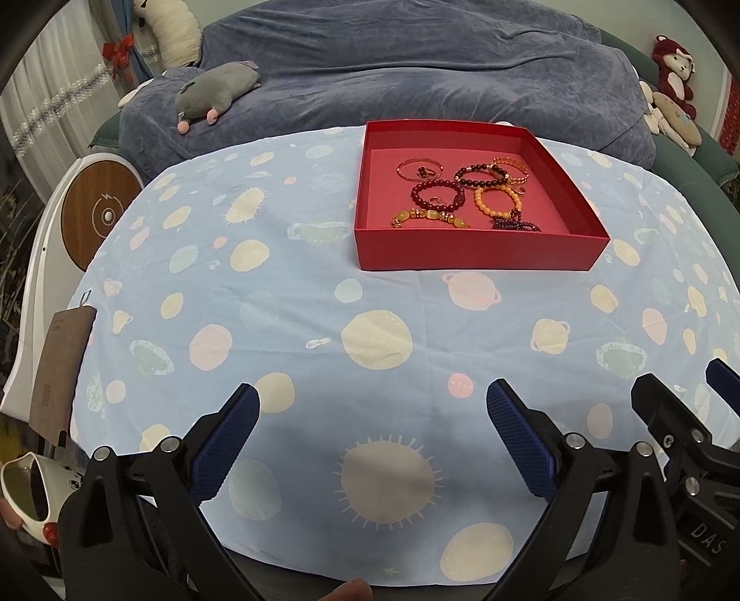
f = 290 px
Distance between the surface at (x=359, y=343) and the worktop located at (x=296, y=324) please The real-world distance between the surface at (x=359, y=343) and the worktop located at (x=296, y=324) is approximately 56 millimetres.
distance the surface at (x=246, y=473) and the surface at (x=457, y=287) The estimated distance from the surface at (x=457, y=287) to the surface at (x=246, y=473) is 223 millimetres.
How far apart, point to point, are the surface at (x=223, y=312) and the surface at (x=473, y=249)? distance from the surface at (x=223, y=312) to the surface at (x=473, y=249) is roughly 231 millimetres
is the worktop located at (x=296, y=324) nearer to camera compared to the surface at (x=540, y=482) No.
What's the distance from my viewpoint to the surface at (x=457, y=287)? In camera coordinates, the surface at (x=457, y=287) has a depth of 235 millimetres.
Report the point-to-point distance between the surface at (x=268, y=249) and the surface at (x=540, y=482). The direct distance between the surface at (x=268, y=249) and the surface at (x=540, y=482) works out to 290 millimetres.
